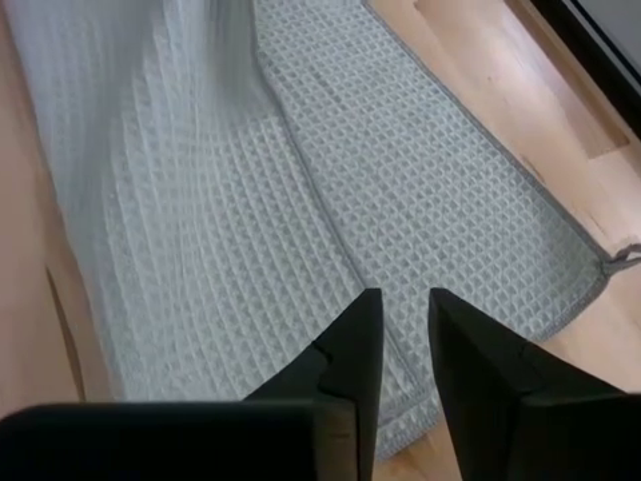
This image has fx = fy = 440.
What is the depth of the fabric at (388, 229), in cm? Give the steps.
Real size ≈ 27.8 cm
Opposite edges: (67, 229), (581, 229)
Size in the image = 581 - 67 = 514 px
Distance = focal length · real size / size in the image = 440 · 27.8 / 514 = 23.8 cm
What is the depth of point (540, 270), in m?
0.246
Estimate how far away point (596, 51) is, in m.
0.310
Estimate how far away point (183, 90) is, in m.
0.242
